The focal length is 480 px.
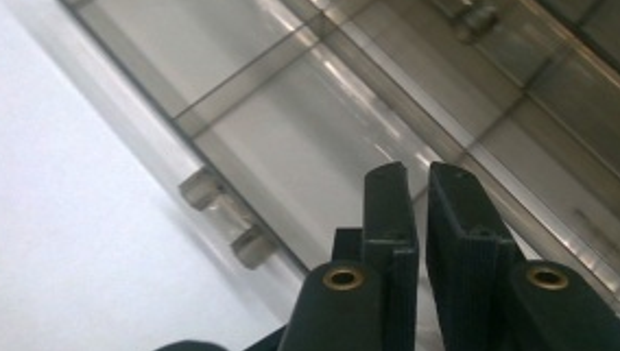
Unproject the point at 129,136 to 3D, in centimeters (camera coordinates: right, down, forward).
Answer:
(-6.3, -1.4, 17.5)

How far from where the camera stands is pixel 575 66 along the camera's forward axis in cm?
11.9

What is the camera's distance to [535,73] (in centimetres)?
13.1

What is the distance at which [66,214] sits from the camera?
0.543ft

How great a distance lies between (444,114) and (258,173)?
7.4 centimetres

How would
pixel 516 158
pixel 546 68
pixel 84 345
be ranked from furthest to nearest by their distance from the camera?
pixel 516 158 > pixel 84 345 > pixel 546 68

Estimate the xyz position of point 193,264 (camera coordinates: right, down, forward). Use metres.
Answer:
(-0.038, 0.029, 0.161)

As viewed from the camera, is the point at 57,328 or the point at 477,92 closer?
the point at 57,328

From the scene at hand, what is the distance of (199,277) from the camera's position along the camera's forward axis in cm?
15.9

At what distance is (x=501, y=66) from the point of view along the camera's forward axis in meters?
0.141

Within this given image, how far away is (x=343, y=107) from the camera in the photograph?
0.179 metres

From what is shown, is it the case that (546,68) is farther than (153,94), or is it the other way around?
(153,94)

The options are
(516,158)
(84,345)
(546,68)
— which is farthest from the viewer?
(516,158)

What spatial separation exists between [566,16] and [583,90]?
0.073ft

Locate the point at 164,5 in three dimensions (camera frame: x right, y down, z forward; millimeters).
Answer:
(-56, -67, 192)

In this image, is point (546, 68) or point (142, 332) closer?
point (546, 68)

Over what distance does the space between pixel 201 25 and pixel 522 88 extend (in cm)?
12.2

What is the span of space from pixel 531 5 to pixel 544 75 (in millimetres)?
22

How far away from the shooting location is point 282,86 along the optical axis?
7.16 inches

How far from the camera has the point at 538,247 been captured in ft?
0.534

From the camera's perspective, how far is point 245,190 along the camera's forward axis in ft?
0.554

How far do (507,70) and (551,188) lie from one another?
56 mm

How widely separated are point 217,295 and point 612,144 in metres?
0.129
